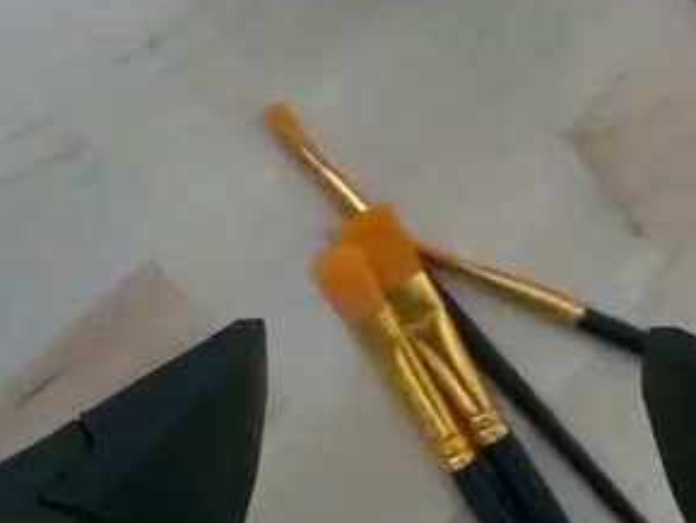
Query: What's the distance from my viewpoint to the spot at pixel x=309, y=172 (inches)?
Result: 6.9 inches
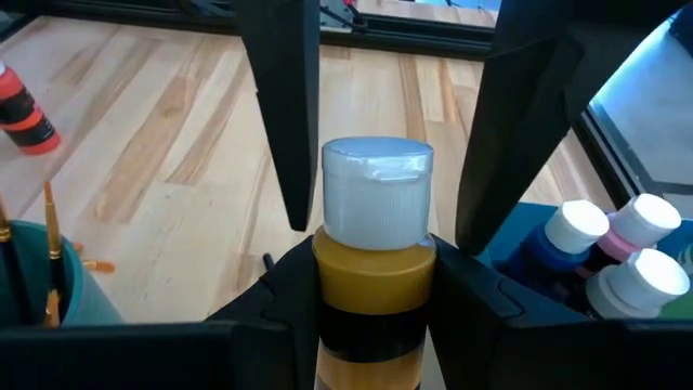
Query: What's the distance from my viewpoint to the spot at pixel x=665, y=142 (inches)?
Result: 70.4 inches
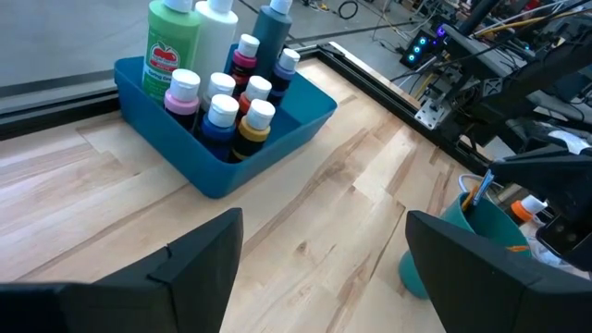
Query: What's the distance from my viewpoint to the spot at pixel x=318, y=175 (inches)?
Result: 17.2 inches
